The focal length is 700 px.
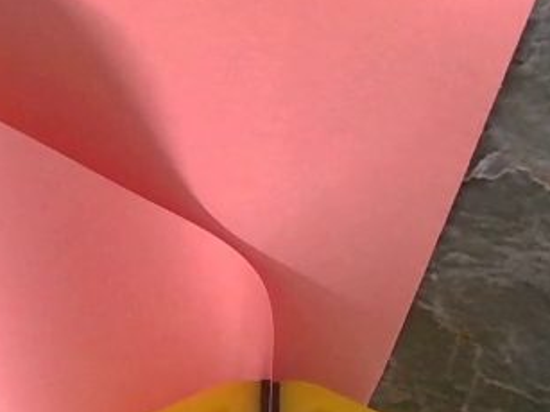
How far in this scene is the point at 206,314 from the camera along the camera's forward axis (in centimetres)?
9.8

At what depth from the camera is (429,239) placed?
0.09 metres

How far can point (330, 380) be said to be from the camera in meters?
0.10

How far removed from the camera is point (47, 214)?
102 millimetres

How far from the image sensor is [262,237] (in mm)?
94

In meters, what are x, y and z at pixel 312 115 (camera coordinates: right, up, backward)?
(0.005, 0.012, -0.090)

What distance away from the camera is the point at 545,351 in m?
0.09

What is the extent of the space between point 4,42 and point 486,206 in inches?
2.81

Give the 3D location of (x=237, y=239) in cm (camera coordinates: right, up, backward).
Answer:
(-0.5, -0.4, -9.5)

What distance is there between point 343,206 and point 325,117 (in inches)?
0.46

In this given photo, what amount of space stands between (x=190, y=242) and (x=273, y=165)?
16mm

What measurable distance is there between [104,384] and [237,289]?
0.083 feet

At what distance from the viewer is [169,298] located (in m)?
0.10

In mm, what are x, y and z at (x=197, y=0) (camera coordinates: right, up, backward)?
(-10, 27, -92)

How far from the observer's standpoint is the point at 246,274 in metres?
0.10

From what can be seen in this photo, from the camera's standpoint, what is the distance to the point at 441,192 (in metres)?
0.09

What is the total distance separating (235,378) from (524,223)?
0.04 m
